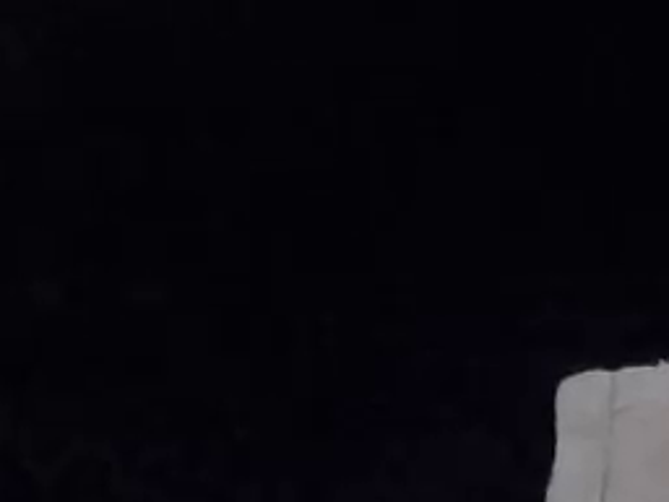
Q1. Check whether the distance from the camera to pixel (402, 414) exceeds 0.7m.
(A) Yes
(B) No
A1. (B) No

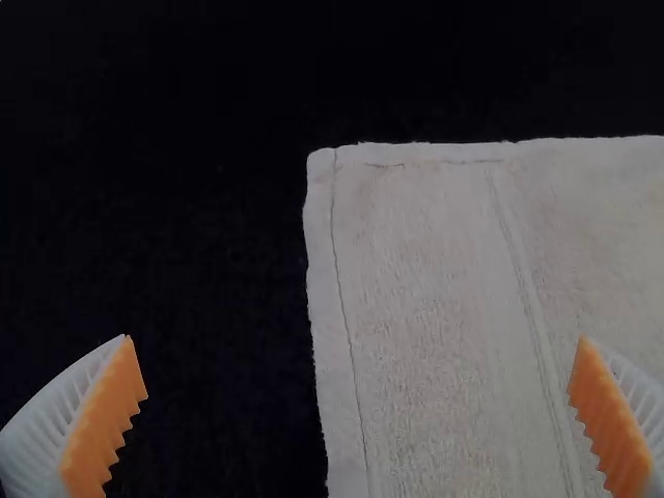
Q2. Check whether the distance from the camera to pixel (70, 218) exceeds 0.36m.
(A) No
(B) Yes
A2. (A) No

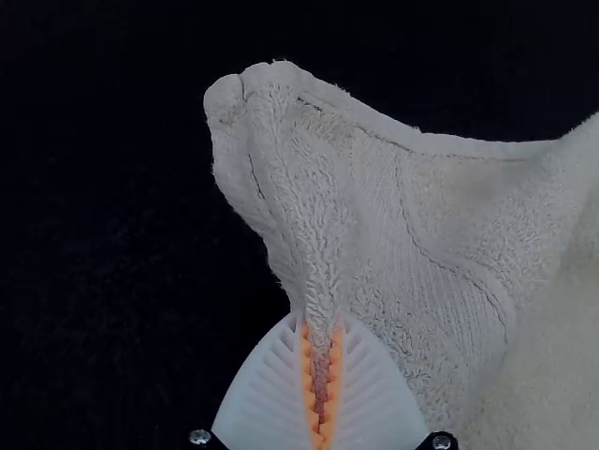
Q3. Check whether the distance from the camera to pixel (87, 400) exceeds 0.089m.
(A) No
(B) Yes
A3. (B) Yes

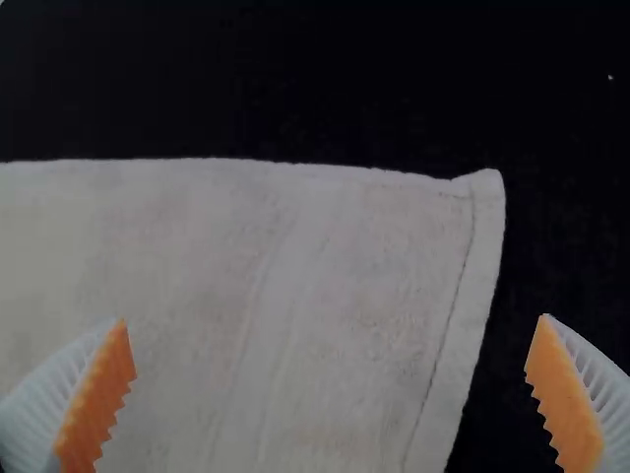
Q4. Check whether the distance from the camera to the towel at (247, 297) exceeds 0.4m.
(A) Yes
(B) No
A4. (B) No

